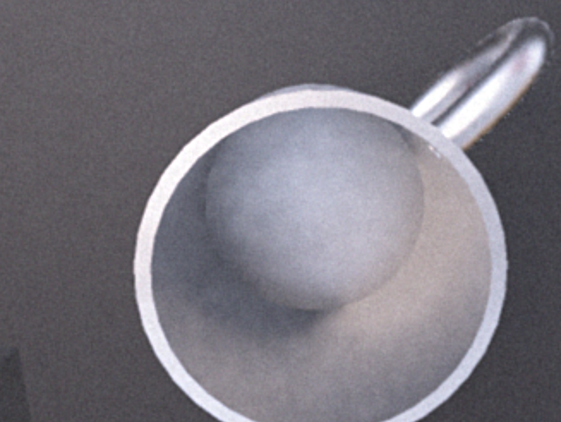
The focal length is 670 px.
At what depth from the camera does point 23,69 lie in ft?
0.685

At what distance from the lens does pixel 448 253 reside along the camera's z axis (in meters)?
0.171

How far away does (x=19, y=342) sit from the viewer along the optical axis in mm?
226

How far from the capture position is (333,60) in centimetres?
20.5

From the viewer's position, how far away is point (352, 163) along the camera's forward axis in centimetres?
20.7

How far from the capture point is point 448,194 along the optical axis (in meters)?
0.164

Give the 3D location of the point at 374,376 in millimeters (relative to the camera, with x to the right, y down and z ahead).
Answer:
(23, 40, 161)

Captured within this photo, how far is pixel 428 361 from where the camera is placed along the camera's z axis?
15.1 cm

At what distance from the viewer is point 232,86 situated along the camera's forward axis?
207mm

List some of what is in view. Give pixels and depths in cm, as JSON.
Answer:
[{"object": "mug", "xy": [335, 251], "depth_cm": 21.2}]
